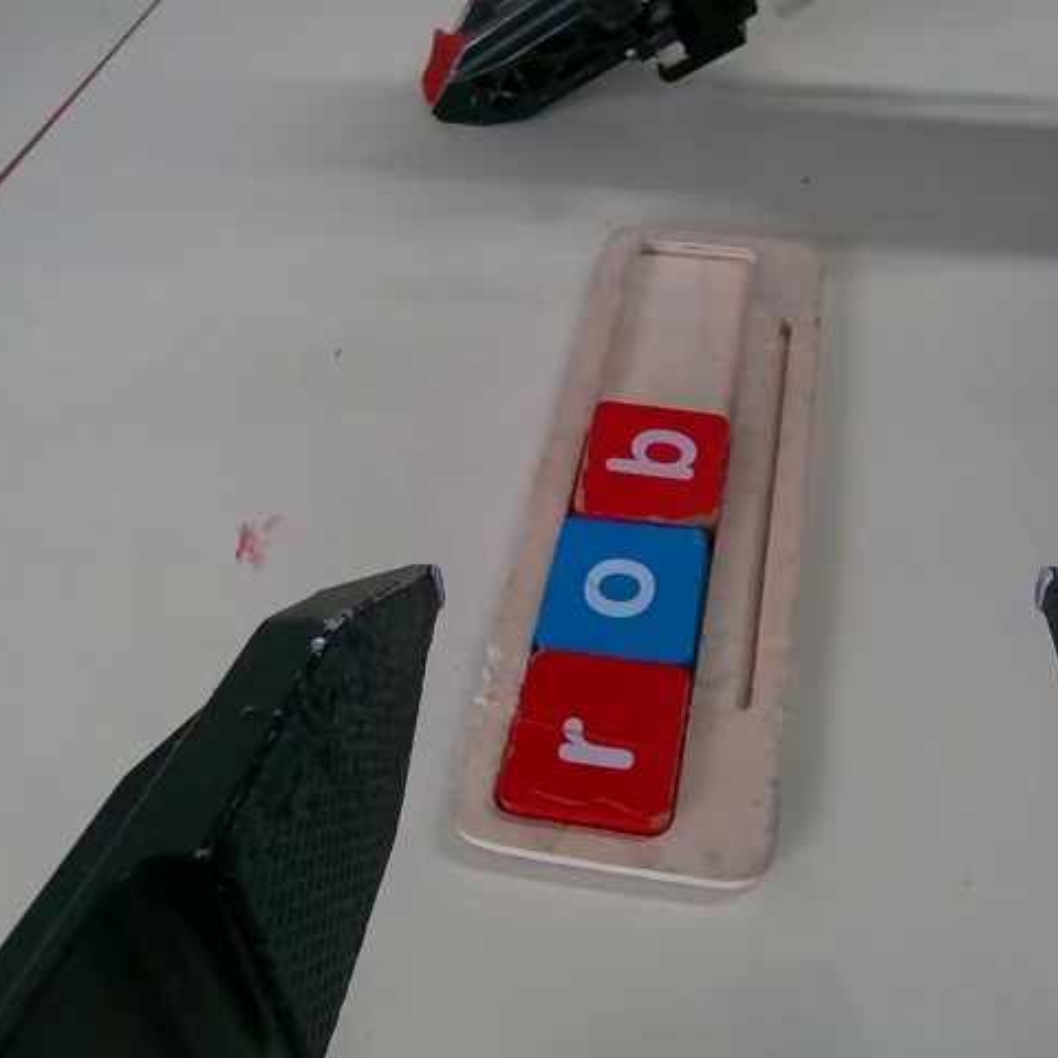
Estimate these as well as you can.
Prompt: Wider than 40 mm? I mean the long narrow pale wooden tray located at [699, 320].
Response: Yes.

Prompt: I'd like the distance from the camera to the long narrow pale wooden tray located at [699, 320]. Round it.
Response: 23 cm.

